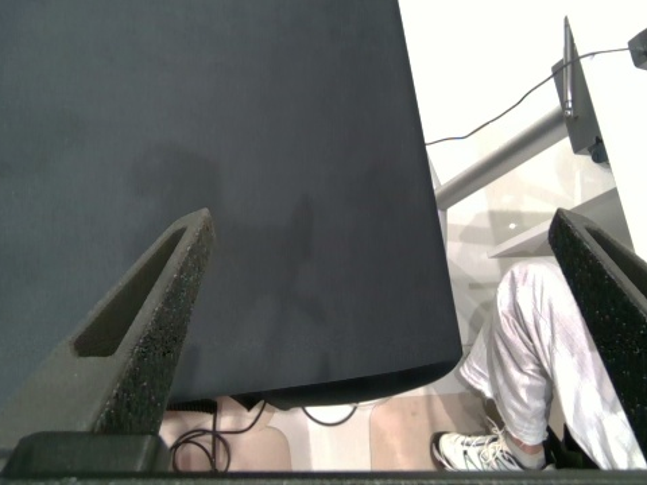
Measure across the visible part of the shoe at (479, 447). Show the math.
Actual size ≈ 17.7 cm
Edges: (432, 447), (506, 447)
Apparent size = 506 − 432 = 74 px
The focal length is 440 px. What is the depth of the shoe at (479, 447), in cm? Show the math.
Distance from the camera = focal length × actual size / apparent size = 440 × 17.7 / 74 = 105.2 cm
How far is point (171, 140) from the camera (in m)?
0.351
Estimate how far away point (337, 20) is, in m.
0.445
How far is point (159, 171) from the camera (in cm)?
34.1
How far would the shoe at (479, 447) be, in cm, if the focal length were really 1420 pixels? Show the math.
Distance from the camera = focal length × actual size / apparent size = 1420 × 17.7 / 74 = 339.6 cm
